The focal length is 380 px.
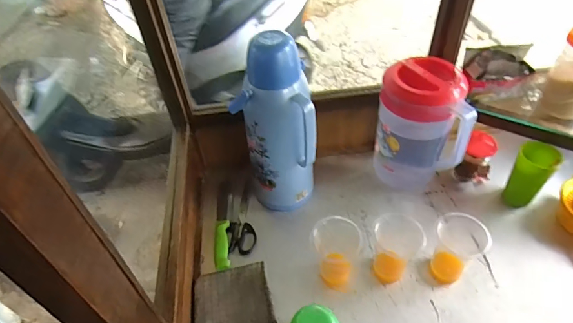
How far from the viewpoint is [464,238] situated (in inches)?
30.94

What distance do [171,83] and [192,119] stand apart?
113 millimetres

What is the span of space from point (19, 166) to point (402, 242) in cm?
67.9

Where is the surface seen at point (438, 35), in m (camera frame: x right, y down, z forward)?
(0.309, -0.256, 0.779)

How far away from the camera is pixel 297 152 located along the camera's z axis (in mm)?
754

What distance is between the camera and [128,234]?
218.3cm

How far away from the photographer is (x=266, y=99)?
672mm

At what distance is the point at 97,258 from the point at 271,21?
5.819 ft

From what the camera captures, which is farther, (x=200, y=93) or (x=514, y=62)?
(x=200, y=93)

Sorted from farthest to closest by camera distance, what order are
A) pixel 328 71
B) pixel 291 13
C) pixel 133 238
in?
pixel 328 71 > pixel 133 238 > pixel 291 13

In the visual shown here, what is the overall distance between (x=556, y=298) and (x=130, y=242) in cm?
205.0

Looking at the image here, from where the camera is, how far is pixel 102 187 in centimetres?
220.7

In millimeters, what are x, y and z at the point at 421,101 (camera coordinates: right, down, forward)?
(255, -114, 728)

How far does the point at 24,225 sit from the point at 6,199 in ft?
0.077

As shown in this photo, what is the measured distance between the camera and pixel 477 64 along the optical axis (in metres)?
0.804

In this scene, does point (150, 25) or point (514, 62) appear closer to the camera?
point (150, 25)

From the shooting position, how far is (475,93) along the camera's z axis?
80.7 cm

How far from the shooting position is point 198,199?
90.1 centimetres

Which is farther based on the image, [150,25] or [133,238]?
[133,238]

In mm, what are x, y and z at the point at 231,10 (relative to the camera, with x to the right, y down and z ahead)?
(-275, -755, 1916)

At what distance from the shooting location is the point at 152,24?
2.138 feet

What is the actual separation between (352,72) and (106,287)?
244.2cm

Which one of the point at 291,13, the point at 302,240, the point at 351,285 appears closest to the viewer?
the point at 351,285
